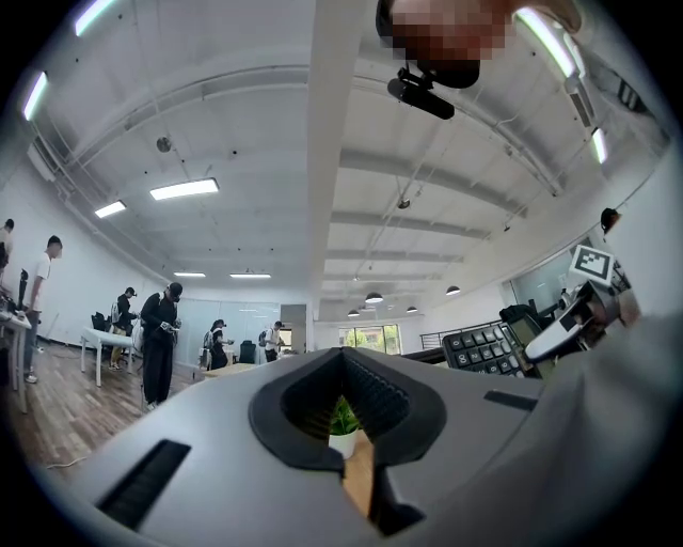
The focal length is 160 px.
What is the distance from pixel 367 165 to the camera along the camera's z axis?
226.9 cm

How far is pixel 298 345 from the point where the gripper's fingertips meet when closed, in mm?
5936

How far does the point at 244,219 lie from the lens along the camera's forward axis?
3318 mm

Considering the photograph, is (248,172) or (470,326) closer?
(248,172)

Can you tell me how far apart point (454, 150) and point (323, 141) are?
2598 millimetres

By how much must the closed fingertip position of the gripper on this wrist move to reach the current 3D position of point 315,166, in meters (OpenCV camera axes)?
(-0.171, -0.722, 0.811)

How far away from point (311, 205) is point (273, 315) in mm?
4950

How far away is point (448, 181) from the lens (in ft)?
8.40

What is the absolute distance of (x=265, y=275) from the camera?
441.1cm

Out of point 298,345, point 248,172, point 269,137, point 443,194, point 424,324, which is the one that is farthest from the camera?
point 424,324

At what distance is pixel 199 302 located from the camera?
4591 mm

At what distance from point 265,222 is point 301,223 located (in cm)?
86.1

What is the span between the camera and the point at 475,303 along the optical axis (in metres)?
5.33

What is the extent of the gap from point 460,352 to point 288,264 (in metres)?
5.62

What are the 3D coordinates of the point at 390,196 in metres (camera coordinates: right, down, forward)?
(1.019, -1.546, 3.095)

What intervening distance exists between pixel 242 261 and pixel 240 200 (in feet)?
9.41

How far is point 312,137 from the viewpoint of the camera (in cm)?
74.7

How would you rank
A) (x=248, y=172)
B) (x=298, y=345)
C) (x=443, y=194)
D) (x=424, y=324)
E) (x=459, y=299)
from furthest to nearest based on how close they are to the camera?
(x=424, y=324), (x=459, y=299), (x=298, y=345), (x=443, y=194), (x=248, y=172)

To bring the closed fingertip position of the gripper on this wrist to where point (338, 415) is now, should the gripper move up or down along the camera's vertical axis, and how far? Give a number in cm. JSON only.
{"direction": "down", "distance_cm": 33.5}

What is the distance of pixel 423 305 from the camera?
7.51 metres

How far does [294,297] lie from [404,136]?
5.37 meters

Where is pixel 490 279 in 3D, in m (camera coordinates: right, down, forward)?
(5.404, 0.324, 4.593)

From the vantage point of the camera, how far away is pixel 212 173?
83.33 inches

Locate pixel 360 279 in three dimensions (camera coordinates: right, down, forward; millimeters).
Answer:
(739, 343, 6134)

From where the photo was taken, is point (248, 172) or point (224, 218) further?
point (224, 218)

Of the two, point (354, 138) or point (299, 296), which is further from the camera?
point (299, 296)

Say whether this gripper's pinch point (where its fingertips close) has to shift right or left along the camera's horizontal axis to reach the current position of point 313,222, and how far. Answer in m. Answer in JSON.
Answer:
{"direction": "left", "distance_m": 0.261}
